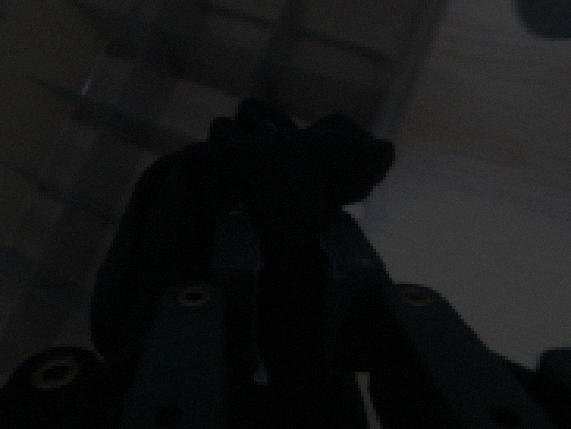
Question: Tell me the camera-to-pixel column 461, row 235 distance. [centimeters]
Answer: 23.1 cm

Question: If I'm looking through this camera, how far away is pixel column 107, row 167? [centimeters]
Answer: 23.8 cm

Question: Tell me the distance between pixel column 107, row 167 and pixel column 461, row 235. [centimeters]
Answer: 21.8 cm

